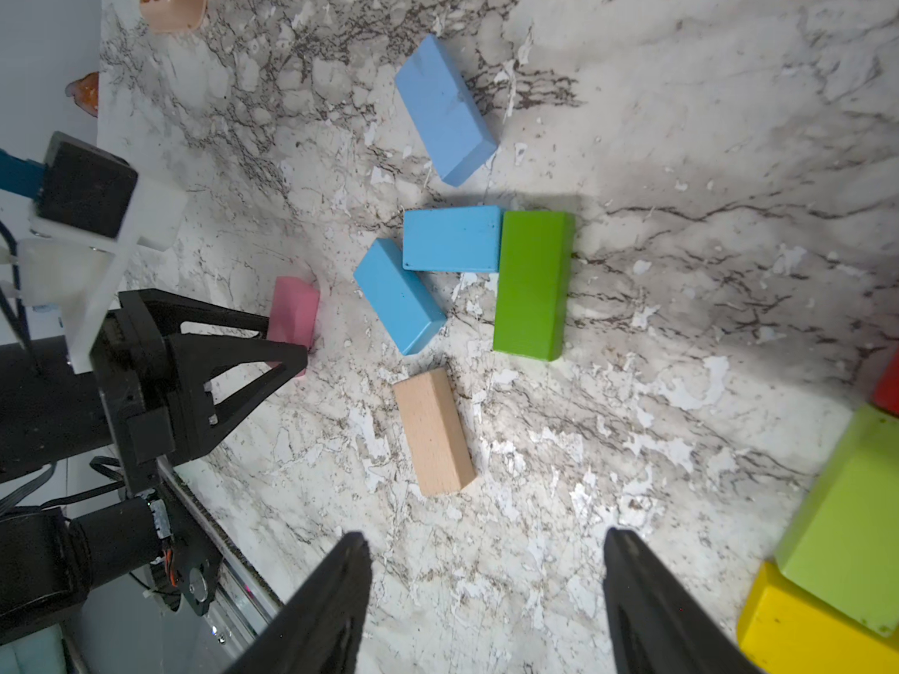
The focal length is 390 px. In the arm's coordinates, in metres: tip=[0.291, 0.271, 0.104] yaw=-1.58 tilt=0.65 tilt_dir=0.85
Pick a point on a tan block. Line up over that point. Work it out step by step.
Tan block: at (432, 430)
Where the gripper would land: (588, 440)
Error right in the image: about -0.078 m
Error up in the image: about -0.004 m
Image right, in the arm's axes = (cos(yaw), sin(yaw)) = (cos(-1.58), sin(-1.58)) = (-0.009, -1.000)
Image up, in the arm's axes = (-sin(yaw), cos(yaw)) = (1.000, -0.009)
Move = error right * image right + error up * image up = -0.078 * (-0.009, -1.000) + (-0.004) * (1.000, -0.009) = (-0.003, 0.078) m
Goal = tip + move = (0.291, 0.271) + (-0.003, 0.078) = (0.288, 0.349) m
Distance to move = sqrt((-0.003)^2 + 0.078^2) = 0.078 m
Lined up before the move (within 0.02 m)? 0.078 >= 0.02, so no
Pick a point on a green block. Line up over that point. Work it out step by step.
Green block: at (535, 283)
Where the gripper would land: (588, 440)
Error right in the image: about -0.020 m
Error up in the image: about 0.067 m
Image right, in the arm's axes = (cos(yaw), sin(yaw)) = (cos(-1.58), sin(-1.58)) = (-0.009, -1.000)
Image up, in the arm's axes = (-sin(yaw), cos(yaw)) = (1.000, -0.009)
Move = error right * image right + error up * image up = -0.020 * (-0.009, -1.000) + 0.067 * (1.000, -0.009) = (0.067, 0.019) m
Goal = tip + move = (0.291, 0.271) + (0.067, 0.019) = (0.358, 0.290) m
Distance to move = sqrt(0.067^2 + 0.019^2) = 0.070 m
Lined up before the move (within 0.02 m)? 0.070 >= 0.02, so no
